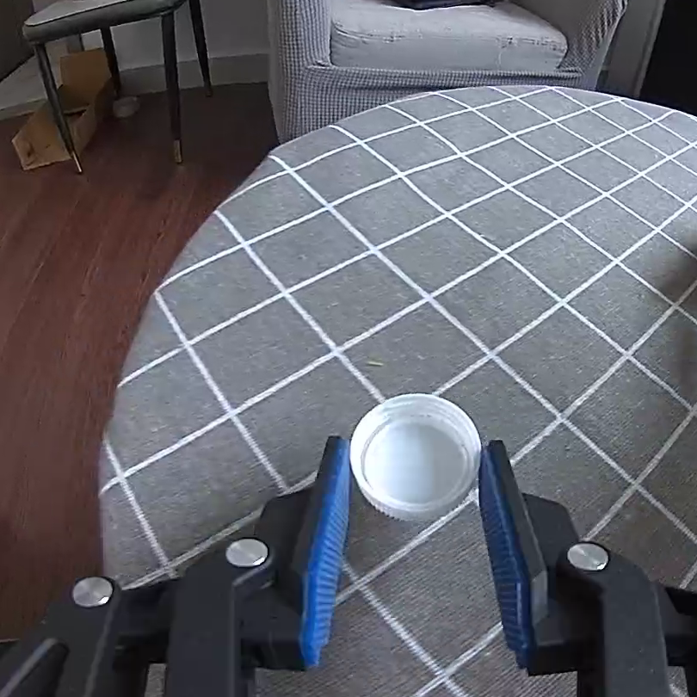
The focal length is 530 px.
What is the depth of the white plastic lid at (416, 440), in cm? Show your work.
True size ≈ 3.2 cm
Edges: (416, 393), (416, 521)
Apparent size = 521 - 393 = 128 px
Distance from the camera = focal length × true size / apparent size = 530 × 3.2 / 128 = 13.2 cm
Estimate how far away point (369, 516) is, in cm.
13.8
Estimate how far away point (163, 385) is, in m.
0.159
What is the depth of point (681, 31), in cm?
119.8
